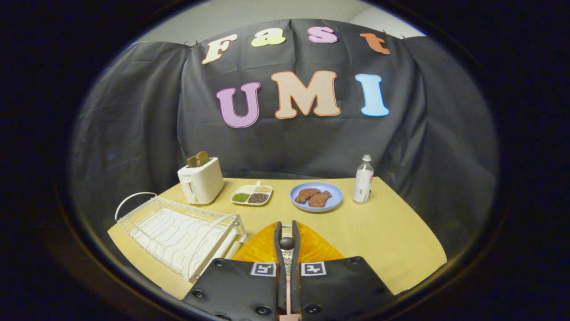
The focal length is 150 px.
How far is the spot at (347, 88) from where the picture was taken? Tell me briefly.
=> The depth is 63.4 cm.
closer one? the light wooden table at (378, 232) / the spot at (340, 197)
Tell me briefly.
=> Pretty sure it's the light wooden table at (378, 232).
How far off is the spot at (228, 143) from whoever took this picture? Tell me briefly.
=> 83.6 cm.
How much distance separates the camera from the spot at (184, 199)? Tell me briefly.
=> 55.8 cm or so.
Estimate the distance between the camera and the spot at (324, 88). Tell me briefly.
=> Its depth is about 65.7 cm.
